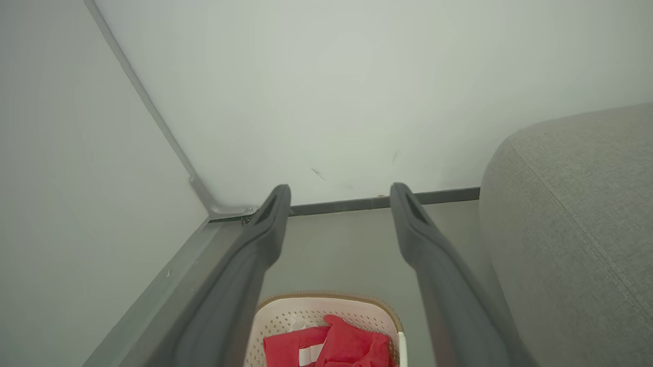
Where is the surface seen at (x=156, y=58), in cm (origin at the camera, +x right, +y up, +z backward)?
(-51.3, 43.6, -74.9)

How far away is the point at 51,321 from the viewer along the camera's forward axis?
22.21 inches

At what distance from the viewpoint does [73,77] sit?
66.0 cm

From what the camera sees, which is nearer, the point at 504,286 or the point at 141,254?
the point at 504,286

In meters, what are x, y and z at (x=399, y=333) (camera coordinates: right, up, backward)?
(0.114, -0.204, -0.396)

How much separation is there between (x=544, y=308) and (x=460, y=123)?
51.7 cm

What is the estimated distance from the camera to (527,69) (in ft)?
1.828

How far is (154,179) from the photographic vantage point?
2.781ft

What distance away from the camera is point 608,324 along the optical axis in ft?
0.654

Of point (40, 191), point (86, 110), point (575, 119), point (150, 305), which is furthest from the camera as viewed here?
point (150, 305)

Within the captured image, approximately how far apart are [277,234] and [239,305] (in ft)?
0.097

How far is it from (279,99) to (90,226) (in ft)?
2.032

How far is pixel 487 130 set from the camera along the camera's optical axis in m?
0.658

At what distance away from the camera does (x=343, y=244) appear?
0.818 m

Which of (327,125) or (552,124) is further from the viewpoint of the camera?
(327,125)

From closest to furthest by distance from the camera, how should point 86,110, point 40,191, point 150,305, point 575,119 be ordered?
1. point 575,119
2. point 40,191
3. point 86,110
4. point 150,305

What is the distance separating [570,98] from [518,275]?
1.681 ft

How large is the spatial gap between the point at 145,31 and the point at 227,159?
42.9cm

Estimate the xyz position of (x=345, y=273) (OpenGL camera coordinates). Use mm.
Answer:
(51, -201, -724)

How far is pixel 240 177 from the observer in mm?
943

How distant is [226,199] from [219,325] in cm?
103.7

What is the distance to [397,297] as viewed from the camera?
0.619 m

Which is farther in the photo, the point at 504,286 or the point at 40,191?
the point at 40,191
